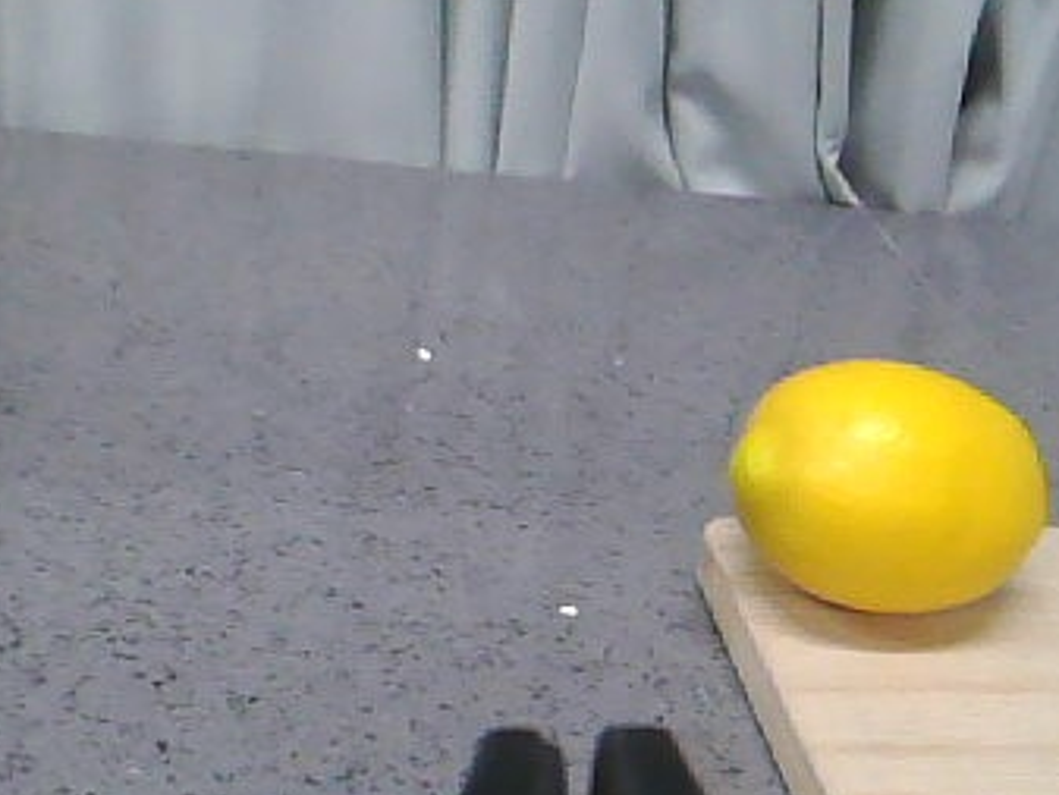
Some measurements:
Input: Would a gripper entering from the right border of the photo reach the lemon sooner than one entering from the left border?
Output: yes
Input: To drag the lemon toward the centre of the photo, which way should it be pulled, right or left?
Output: left
